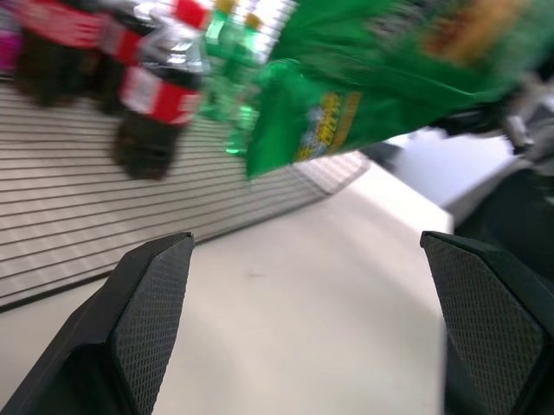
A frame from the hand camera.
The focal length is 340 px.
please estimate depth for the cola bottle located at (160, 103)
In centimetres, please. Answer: Somewhere near 26.9 centimetres.
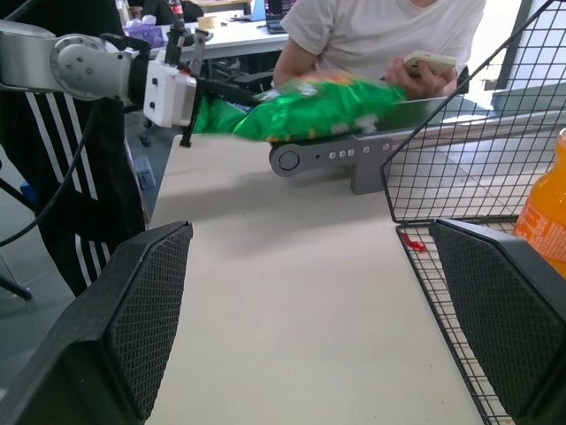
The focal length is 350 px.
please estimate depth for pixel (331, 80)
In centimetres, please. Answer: Somewhere near 34.8 centimetres.
